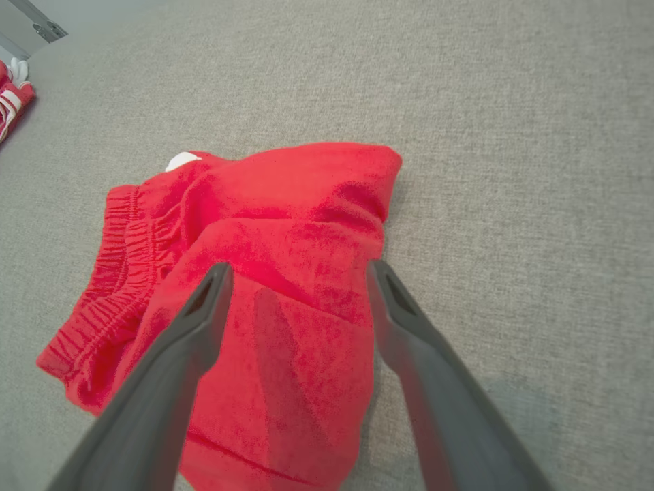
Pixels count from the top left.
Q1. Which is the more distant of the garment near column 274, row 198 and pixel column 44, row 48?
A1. Pixel column 44, row 48.

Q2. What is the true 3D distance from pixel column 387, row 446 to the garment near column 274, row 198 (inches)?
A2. ~4.4 inches.

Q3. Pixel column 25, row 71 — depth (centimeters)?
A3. ~37.8 centimeters.

